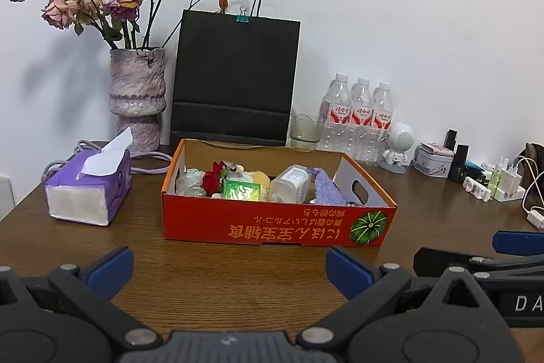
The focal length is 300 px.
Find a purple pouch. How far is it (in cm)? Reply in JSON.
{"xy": [327, 186], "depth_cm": 48.1}
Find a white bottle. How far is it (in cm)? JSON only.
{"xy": [291, 182], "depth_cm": 44.1}
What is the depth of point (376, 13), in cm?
63.1
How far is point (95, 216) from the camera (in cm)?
39.0
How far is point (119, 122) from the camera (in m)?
0.64
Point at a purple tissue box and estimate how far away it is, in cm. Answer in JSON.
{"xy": [89, 188], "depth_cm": 37.3}
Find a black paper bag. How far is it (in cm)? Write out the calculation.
Location: (234, 80)
Edge pixels: (174, 76), (293, 88)
Apparent size = √((293 − 174)² + (88 − 76)²) = 120 px
True size ≈ 24.5 cm
Depth = focal length × true size / apparent size = 300 × 24.5 / 120 = 61.2 cm
